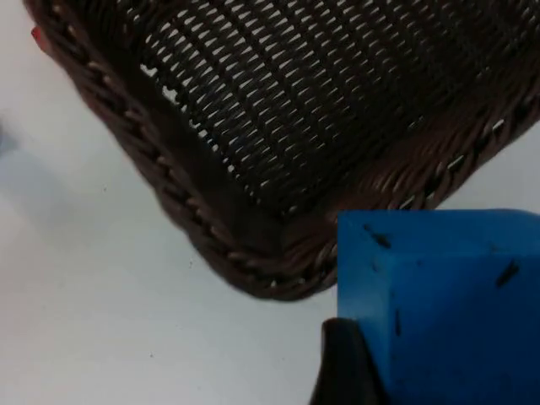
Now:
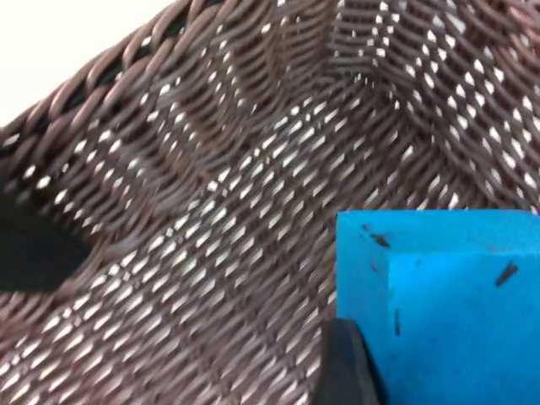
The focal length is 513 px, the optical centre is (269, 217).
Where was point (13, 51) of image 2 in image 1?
out of view
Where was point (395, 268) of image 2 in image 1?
moved
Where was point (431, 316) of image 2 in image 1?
moved
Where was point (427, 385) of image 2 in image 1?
moved
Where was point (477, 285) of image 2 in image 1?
moved
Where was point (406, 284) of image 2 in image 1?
moved
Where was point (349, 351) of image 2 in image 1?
on the gripper
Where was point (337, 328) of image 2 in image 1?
on the gripper
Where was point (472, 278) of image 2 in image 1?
moved
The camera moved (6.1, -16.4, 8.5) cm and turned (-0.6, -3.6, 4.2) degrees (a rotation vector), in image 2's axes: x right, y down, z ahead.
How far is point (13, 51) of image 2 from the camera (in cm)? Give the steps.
Same point in image 1: out of view, so can't triangulate
Depth ≈ 35.5 cm
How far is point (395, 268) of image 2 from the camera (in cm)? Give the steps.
Same point in image 1: it moved, so can't triangulate
Depth ≈ 8.3 cm
